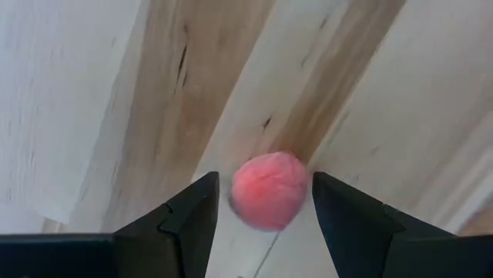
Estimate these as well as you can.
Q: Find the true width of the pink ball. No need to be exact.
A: Somewhere near 3 centimeters.
